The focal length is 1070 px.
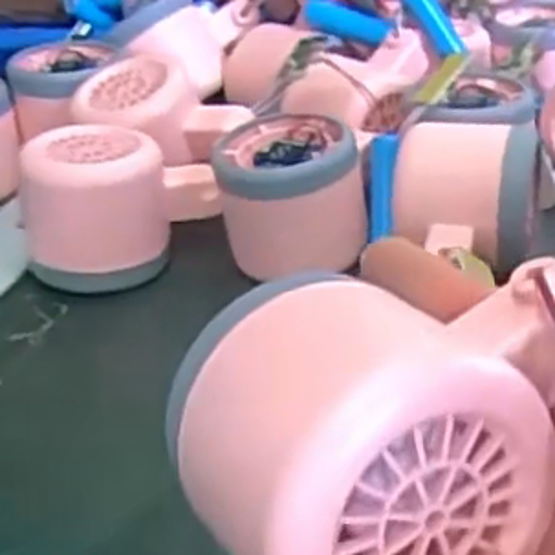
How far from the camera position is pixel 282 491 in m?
0.165

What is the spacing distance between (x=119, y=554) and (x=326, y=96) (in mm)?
252

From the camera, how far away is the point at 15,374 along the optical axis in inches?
15.61

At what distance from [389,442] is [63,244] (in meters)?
0.288

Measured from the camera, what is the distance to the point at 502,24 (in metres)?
0.575

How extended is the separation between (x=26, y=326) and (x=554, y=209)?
23.6 cm

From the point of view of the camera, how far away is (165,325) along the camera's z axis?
0.423m

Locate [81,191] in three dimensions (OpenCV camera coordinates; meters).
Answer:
(-0.075, -0.033, 0.422)

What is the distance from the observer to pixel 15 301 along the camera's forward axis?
442 millimetres

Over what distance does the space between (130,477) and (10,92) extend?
0.256 metres

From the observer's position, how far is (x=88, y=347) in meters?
0.411

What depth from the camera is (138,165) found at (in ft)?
1.405

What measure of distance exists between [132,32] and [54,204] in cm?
16.2

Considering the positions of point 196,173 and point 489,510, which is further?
point 196,173

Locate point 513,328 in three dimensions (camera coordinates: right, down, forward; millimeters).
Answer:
(44, 10, 198)

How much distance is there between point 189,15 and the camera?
57.2cm

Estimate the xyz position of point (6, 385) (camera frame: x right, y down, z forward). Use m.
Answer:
(-0.097, 0.039, 0.389)

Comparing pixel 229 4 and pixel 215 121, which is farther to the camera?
pixel 229 4

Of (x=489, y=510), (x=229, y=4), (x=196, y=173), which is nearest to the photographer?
(x=489, y=510)

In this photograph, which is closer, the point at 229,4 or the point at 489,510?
the point at 489,510

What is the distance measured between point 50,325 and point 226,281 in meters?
0.076

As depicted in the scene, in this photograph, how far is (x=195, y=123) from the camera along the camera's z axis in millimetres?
488

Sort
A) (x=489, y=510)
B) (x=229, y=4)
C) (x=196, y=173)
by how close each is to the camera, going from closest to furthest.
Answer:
(x=489, y=510), (x=196, y=173), (x=229, y=4)
